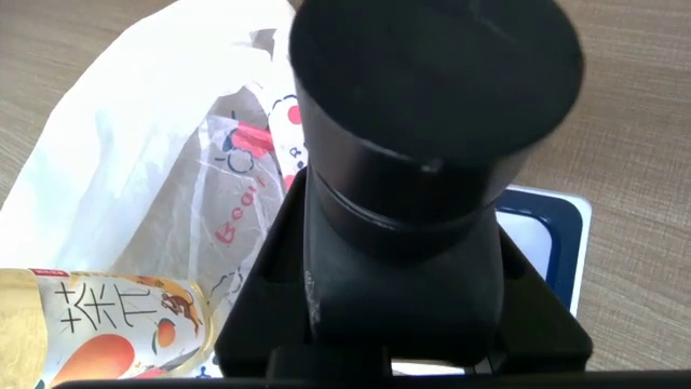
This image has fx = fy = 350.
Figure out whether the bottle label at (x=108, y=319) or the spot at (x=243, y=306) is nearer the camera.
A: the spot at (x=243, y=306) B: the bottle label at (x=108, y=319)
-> A
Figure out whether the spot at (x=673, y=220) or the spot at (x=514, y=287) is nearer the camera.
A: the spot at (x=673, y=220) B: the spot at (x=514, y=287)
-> B
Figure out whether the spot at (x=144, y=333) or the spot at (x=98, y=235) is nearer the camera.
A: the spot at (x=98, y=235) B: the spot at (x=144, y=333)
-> B
